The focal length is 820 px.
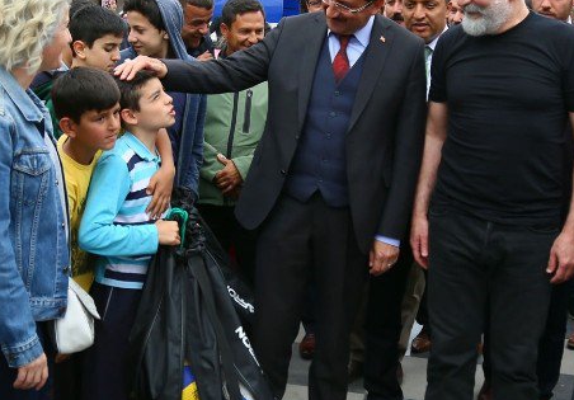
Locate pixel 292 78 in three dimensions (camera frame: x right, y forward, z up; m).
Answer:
(0.02, 3.35, 0.50)

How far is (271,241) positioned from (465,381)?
0.92 metres

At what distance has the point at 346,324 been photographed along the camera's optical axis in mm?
3419

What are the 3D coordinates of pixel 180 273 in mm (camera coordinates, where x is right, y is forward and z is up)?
(-373, 2887, -255)

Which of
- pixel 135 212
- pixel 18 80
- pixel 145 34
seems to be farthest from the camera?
pixel 145 34

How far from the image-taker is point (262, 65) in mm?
3471

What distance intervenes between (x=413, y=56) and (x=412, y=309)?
70.7 inches

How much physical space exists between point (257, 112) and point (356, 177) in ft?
3.41

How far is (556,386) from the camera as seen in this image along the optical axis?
450cm

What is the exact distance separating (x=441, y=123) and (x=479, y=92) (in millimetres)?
279

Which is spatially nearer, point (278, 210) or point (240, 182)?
point (278, 210)

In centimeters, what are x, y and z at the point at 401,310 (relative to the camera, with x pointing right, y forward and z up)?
(59, 438, -56)

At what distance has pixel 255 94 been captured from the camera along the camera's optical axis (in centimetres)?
418

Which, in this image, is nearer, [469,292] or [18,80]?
[18,80]

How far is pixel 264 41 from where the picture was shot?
3.51 meters

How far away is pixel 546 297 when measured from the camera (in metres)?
3.19

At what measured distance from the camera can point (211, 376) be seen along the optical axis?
280cm

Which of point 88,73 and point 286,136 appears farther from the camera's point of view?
point 286,136

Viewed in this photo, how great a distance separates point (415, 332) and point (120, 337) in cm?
286

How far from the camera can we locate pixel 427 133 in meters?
3.41

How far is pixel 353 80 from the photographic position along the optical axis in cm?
331

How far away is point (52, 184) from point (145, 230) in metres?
0.51

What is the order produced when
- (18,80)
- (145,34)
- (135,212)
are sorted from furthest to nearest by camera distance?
(145,34), (135,212), (18,80)
